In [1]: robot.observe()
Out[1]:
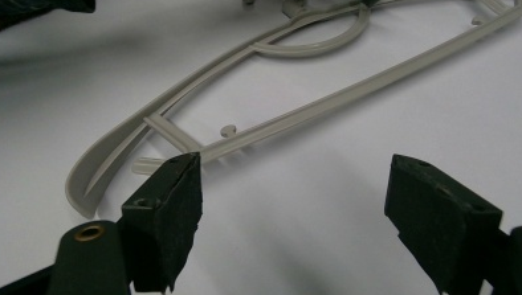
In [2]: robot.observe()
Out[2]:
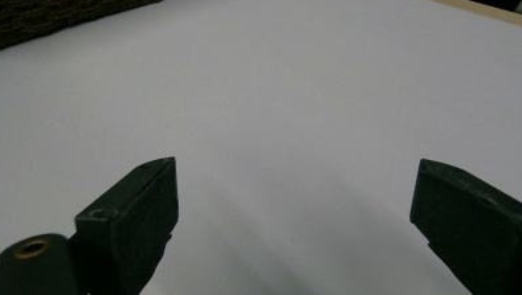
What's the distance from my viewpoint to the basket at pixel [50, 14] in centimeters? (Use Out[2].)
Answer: Depth: 30 cm.
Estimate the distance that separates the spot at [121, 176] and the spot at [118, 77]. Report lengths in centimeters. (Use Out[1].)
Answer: Just about 10 cm.
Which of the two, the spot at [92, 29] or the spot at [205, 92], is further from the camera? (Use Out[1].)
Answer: I think the spot at [92, 29].
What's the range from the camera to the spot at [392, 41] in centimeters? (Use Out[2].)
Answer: It's roughly 30 cm from the lens.
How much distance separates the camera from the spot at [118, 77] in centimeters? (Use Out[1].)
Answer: The camera is 24 cm from the spot at [118, 77].
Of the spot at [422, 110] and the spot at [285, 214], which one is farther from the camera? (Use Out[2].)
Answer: It would be the spot at [422, 110].
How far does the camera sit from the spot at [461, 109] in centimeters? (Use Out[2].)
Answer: 23 cm.
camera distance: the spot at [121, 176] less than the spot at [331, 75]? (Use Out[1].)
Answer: yes
